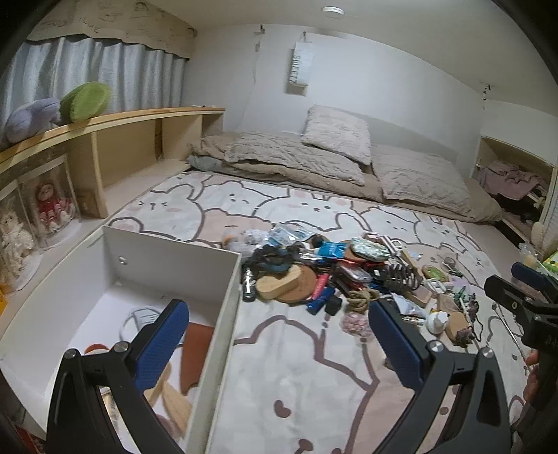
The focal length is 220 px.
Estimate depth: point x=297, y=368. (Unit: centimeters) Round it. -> Approx. 27 cm.
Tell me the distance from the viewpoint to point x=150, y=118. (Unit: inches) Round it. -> Approx. 21 in.
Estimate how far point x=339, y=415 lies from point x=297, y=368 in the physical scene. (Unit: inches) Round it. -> Approx. 4 in.
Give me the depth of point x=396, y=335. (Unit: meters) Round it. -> Approx. 0.08 m.
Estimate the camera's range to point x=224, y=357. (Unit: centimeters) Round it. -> Approx. 22 cm.
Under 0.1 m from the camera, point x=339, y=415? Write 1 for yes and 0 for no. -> 0
